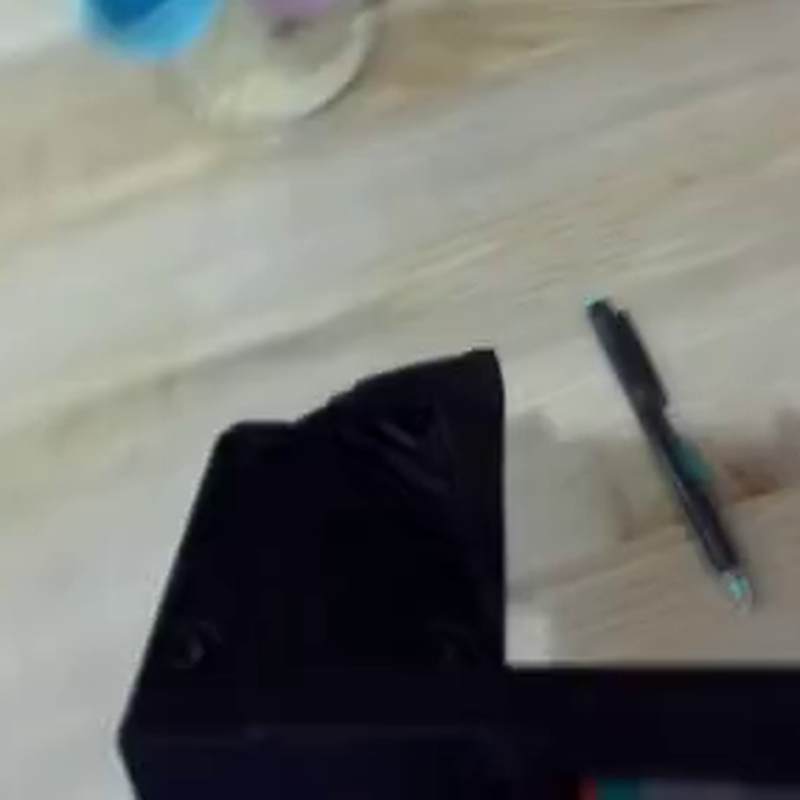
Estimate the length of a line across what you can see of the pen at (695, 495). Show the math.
Actual span ~ 14.5 cm
Edges: (601, 299), (749, 605)
Span in pixels = sqrt((749 - 601)**2 + (605 - 299)**2) = 340 px
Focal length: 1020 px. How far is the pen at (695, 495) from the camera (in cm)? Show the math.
Distance = focal length * actual span / span in pixels = 1020 * 14.5 / 340 = 43.5 cm
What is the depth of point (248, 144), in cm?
50.3
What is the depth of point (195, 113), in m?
0.510
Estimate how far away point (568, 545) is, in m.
0.445
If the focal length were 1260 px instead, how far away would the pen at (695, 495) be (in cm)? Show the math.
Distance = focal length * actual span / span in pixels = 1260 * 14.5 / 340 = 53.7 cm
